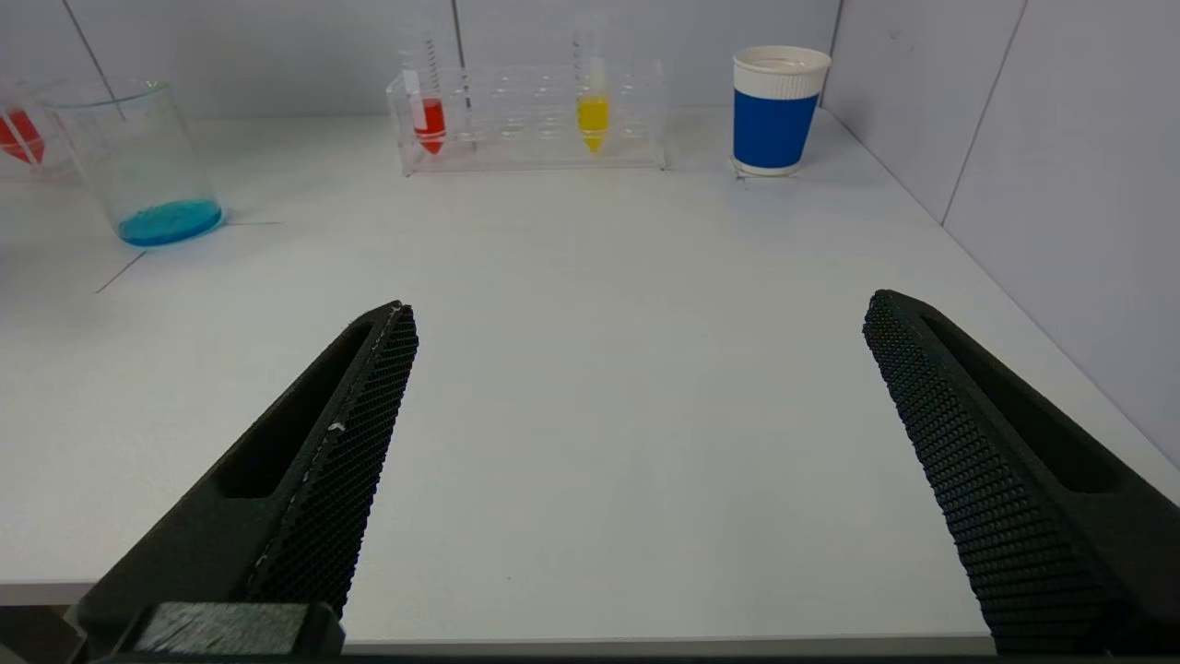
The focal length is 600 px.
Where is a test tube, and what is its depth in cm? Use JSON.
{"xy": [595, 84], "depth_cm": 53.6}
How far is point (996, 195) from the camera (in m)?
0.390
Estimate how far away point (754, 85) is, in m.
0.474
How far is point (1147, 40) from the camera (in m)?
0.283
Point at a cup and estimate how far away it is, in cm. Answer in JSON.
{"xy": [780, 72], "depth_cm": 45.9}
